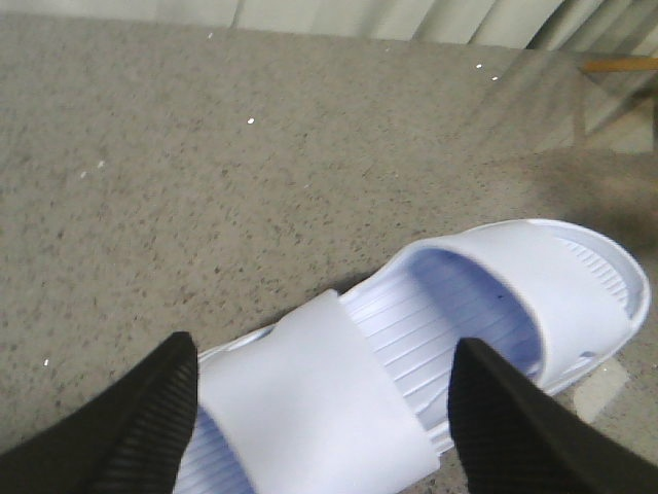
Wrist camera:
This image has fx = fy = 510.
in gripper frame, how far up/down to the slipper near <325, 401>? down by 7.0 centimeters
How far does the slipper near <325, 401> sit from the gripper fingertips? approx. 10.2 centimeters
